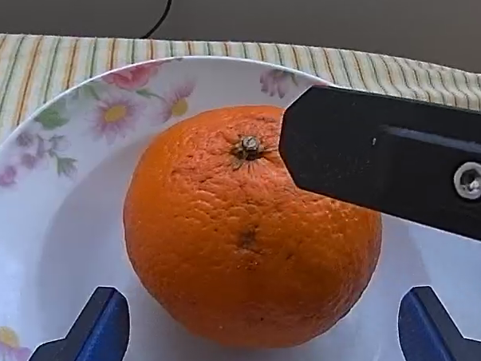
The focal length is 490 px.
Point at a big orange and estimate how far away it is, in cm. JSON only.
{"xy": [249, 257], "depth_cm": 11.2}
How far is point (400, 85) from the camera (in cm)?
27.3
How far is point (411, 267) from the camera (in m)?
0.174
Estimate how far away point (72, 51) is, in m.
0.221
